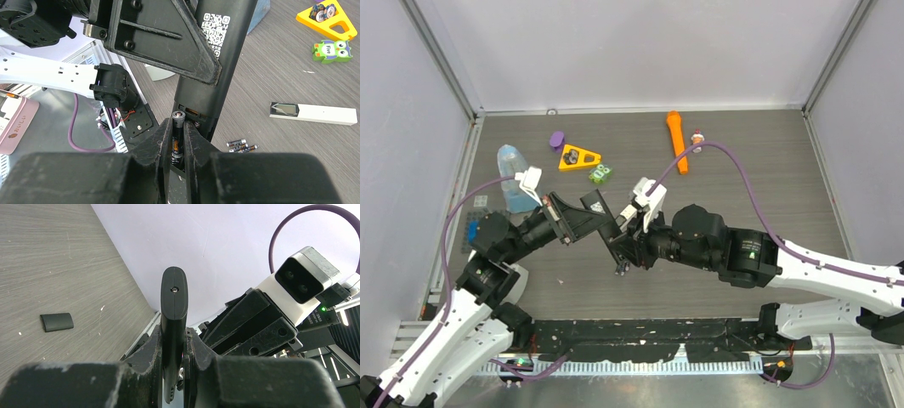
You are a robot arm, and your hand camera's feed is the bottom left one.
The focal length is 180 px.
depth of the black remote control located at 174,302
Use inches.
3.7 in.
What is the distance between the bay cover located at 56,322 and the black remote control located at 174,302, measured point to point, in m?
0.408 m.
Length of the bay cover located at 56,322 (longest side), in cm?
6.1 cm.
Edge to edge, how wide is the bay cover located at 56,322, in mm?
39 mm.
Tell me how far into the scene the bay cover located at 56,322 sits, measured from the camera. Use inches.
15.8 in.
